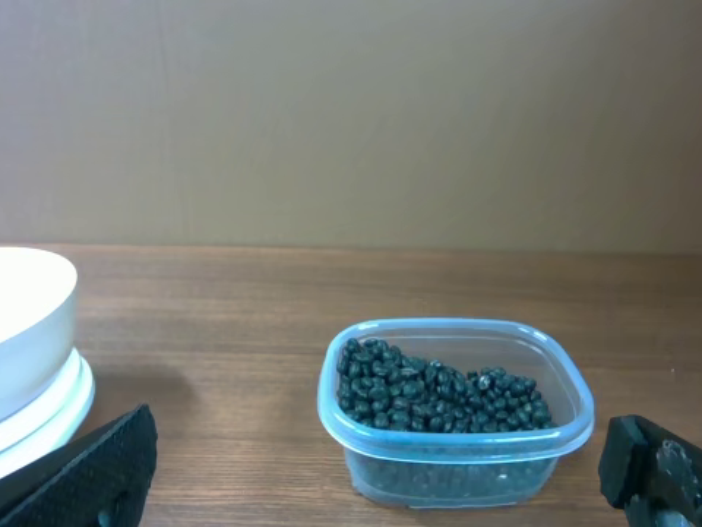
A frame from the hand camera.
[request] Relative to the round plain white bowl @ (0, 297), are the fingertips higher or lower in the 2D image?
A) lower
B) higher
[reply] A) lower
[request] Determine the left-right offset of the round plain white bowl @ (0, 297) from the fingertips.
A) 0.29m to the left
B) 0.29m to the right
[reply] A) 0.29m to the left
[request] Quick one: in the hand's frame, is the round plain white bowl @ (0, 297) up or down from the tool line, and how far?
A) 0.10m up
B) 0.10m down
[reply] B) 0.10m down
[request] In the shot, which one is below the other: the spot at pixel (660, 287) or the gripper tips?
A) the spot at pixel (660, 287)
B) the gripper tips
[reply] B) the gripper tips
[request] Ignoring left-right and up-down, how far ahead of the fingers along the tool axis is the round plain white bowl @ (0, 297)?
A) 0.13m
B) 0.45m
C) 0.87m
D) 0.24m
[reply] D) 0.24m
